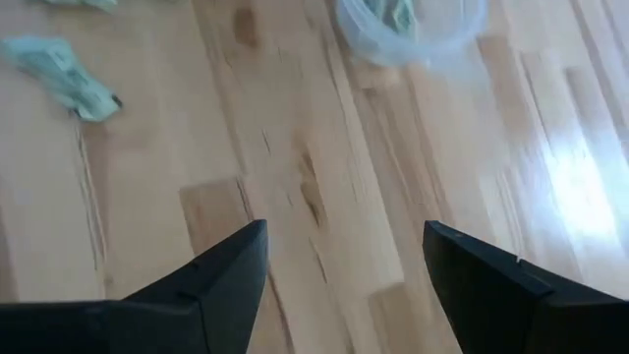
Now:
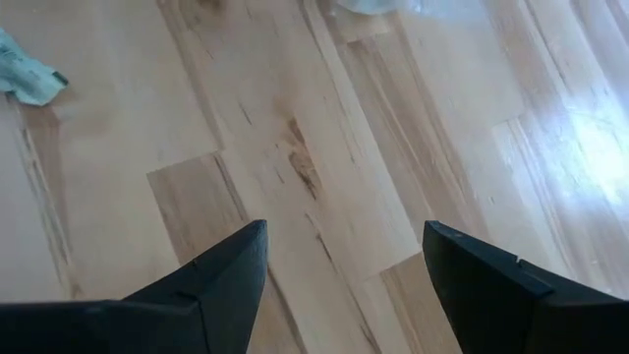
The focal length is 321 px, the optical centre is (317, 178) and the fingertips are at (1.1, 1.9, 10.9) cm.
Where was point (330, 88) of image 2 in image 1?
[342, 128]
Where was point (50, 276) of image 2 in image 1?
[89, 272]
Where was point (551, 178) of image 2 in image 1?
[527, 228]
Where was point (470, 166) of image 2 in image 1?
[456, 211]
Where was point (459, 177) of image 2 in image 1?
[445, 219]
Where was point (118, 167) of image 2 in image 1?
[154, 182]
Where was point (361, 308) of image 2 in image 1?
[347, 325]
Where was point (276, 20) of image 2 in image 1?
[302, 61]
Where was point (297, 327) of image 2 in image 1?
[291, 340]
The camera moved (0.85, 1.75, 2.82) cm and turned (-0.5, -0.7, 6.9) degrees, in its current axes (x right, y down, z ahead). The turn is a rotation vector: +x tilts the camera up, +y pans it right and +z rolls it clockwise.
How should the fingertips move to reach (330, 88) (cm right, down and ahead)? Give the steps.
Same point in image 1: (342, 128)
Lens distortion: small
Without the rotation = (342, 128) rotated by (0.5, 0.7, -6.9) degrees = (340, 122)
Parallax in y = 122 - 88 = 34 px
Pixels from centre = 122 - 178 = -56 px
Depth = (focal length * move down - pixels from centre * move ahead) / parallax = (321 * 1.75 - (-56) * 2.82) / 34 = (561.75 - (-157.92)) / 34 = 719.67 / 34 = 21.2 cm
Right of the camera = (x - centre x) * depth / focal length = (330 - 317) * 21.2 / 321 = 0.9 cm
Down from the camera = (y - centre y) * depth / focal length = (88 - 178) * 21.2 / 321 = -5.9 cm
Offset = (right, down, depth) - fingertips = (0.9, -5.9, 21.2) - (1.1, 1.9, 10.9) = (-0.2, -7.8, 10.3) cm
Would the fingertips close on that exact spot? no
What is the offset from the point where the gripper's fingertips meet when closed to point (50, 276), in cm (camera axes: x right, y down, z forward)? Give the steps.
Same point in image 1: (89, 272)
Lens distortion: small
Without the rotation = (89, 272) rotated by (0.5, 0.7, -6.9) degrees = (108, 294)
Parallax in x = 108 - 50 = 58 px
Pixels from centre = 108 - 317 = -209 px
Depth = (focal length * move right - pixels from centre * move ahead) / parallax = (321 * 0.85 - (-209) * 2.82) / 58 = (272.85 - (-589.38)) / 58 = 862.23 / 58 = 14.9 cm
Right of the camera: about -12.6 cm
Down from the camera: about 4.7 cm
Offset = (right, down, depth) - fingertips = (-12.6, 4.7, 14.9) - (1.1, 1.9, 10.9) = (-13.7, 2.8, 4.0) cm
Would the fingertips close on that exact spot? no
